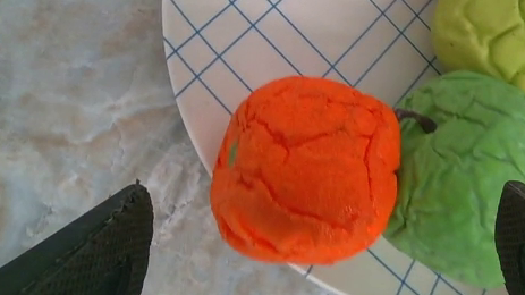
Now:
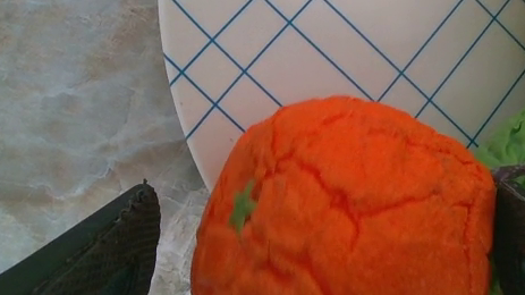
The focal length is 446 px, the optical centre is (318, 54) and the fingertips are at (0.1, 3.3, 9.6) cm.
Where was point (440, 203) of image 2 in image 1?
[344, 135]
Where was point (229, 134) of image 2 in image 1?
[206, 98]
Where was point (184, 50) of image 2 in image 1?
[178, 36]
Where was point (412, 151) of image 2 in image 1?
[329, 106]
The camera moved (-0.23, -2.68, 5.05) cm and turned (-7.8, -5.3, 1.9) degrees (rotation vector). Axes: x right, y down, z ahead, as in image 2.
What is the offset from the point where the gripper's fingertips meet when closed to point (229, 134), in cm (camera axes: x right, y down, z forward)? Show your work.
Same point in image 1: (206, 98)
Lens distortion: small
With the camera's turn undone = (206, 98) rotated by (7.8, 5.3, -1.9) degrees = (250, 40)
Disparity in y = 40 - 134 = -94 px
Pixels from centre = 40 - 54 = -14 px
Depth = (focal length * move down - pixels from centre * move ahead) / disparity = (446 * (-2.68) - (-14) * 5.05) / (-94) = (-1195.28 - (-70.7)) / (-94) = -1124.58 / (-94) = 12.0 cm
Right of the camera = (x - centre x) * depth / focal length = (229 - 318) * 12.0 / 446 = -2.4 cm
Down from the camera = (y - centre y) * depth / focal length = (134 - 54) * 12.0 / 446 = 2.2 cm
From the fingertips = (right, down, depth) - fingertips = (-2.4, 2.2, 12.0) - (0.1, 3.3, 9.6) = (-2.5, -1.1, 2.4) cm
If I closed now, would that point be between the fingertips? no
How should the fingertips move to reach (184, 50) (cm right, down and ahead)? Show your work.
Same point in image 1: (178, 36)
Lens distortion: small
With the camera's turn undone = (178, 36) rotated by (7.8, 5.3, -1.9) degrees = (219, -20)
Disparity in y = -20 - 50 = -70 px
Pixels from centre = -20 - 54 = -74 px
Depth = (focal length * move down - pixels from centre * move ahead) / disparity = (446 * (-2.68) - (-74) * 5.05) / (-70) = (-1195.28 - (-373.7)) / (-70) = -821.58 / (-70) = 11.7 cm
Right of the camera = (x - centre x) * depth / focal length = (184 - 318) * 11.7 / 446 = -3.5 cm
Down from the camera = (y - centre y) * depth / focal length = (50 - 54) * 11.7 / 446 = -0.1 cm
From the fingertips = (right, down, depth) - fingertips = (-3.5, -0.1, 11.7) - (0.1, 3.3, 9.6) = (-3.6, -3.4, 2.1) cm
If I closed now, would that point be between the fingertips? no
